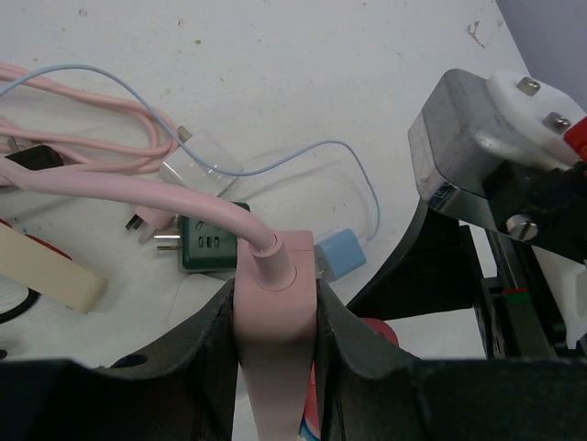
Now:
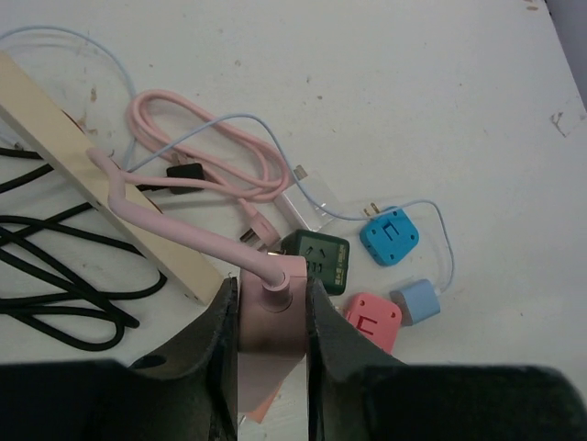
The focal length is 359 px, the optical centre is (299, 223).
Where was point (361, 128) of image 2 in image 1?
[254, 71]
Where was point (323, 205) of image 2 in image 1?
[216, 166]
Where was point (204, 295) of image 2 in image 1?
[78, 302]
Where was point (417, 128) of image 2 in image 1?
[321, 61]
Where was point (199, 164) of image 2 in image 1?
[46, 147]
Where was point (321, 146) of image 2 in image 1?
[208, 100]
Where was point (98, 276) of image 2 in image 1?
out of view
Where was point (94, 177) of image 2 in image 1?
out of view
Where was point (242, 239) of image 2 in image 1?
[129, 227]
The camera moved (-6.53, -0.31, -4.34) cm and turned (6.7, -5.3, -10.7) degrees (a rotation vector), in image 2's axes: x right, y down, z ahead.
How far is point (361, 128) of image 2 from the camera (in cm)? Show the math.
In image 1: (254, 71)
Lens distortion: small
Corrected for the turn = (254, 71) rotated by (-6.7, 5.3, 10.7) degrees = (312, 116)
Shift in x = 312 - 361 = -49 px
Pixels from centre = 312 - 299 = 13 px
Depth = (focal length * move right - pixels from centre * move ahead) / shift = (359 * (-6.53) - 13 * (-4.34)) / (-49) = (-2344.27 - (-56.42)) / (-49) = -2287.85 / (-49) = 46.7 cm
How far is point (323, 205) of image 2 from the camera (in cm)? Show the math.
In image 1: (216, 166)
Lens distortion: small
Corrected for the turn = (216, 166) rotated by (-6.7, 5.3, 10.7) degrees = (259, 198)
Shift in x = 259 - 323 = -64 px
Pixels from centre = 259 - 299 = -40 px
Depth = (focal length * move right - pixels from centre * move ahead) / shift = (359 * (-6.53) - (-40) * (-4.34)) / (-64) = (-2344.27 - 173.6) / (-64) = -2517.87 / (-64) = 39.3 cm
